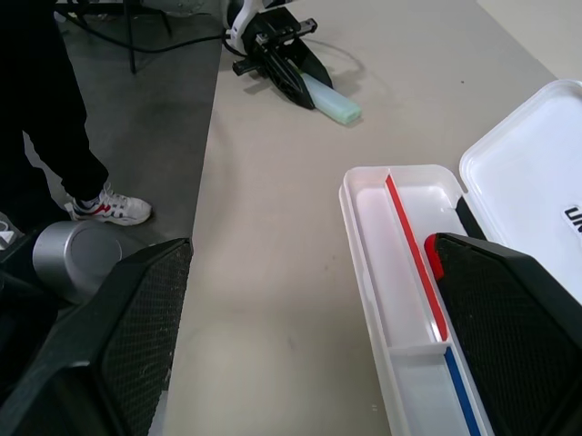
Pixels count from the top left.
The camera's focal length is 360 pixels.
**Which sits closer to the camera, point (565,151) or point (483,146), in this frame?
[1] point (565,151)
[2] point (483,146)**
1

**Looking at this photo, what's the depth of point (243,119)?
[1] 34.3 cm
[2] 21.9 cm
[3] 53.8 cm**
1

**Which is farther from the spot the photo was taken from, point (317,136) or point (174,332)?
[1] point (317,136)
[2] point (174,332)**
1

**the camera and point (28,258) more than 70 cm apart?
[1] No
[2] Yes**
1

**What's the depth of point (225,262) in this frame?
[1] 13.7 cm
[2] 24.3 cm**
2

